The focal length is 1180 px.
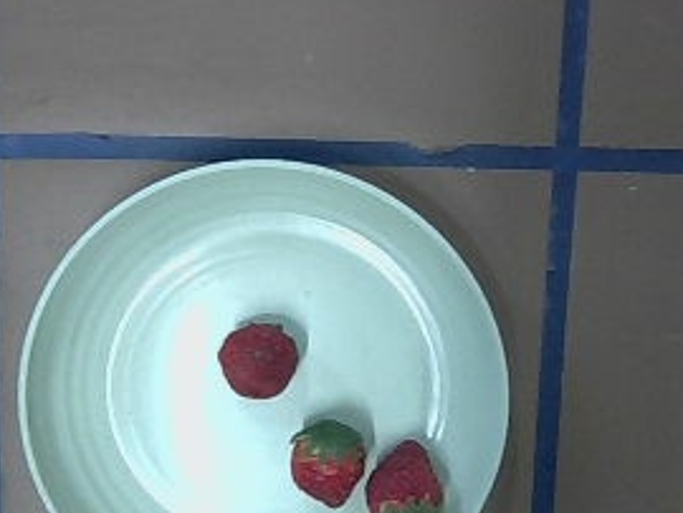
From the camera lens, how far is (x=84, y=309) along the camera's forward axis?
0.48 m

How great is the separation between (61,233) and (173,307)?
0.181 feet

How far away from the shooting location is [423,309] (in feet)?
1.58

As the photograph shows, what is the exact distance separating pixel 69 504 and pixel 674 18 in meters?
0.31

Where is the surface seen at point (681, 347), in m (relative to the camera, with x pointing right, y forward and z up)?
(0.142, 0.487, -0.038)

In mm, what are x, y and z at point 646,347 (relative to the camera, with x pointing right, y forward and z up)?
(127, 488, -38)

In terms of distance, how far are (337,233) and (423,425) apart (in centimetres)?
8.8

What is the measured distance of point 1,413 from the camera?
1.651ft

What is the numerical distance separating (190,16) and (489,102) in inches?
4.86

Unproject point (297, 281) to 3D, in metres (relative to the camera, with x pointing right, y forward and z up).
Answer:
(-0.018, 0.484, -0.010)

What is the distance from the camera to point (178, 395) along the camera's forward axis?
492 mm

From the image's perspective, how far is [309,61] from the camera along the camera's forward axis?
47.7cm

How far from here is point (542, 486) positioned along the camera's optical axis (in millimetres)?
499

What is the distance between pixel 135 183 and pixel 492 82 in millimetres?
150

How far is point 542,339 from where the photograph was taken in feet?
1.61

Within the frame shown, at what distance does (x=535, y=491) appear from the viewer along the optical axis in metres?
0.50

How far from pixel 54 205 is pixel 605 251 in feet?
0.74

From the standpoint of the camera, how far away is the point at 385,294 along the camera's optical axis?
0.48m
